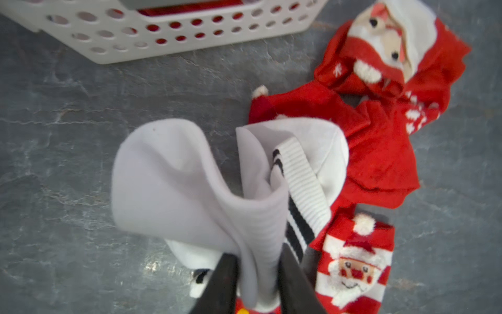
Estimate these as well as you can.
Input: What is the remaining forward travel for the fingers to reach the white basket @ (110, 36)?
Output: 7.7 centimetres.
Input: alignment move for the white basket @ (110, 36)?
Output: It needs 9.6 centimetres to the left and 10.1 centimetres up.
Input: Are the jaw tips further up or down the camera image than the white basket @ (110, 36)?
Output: In the camera image, the jaw tips appear further down.
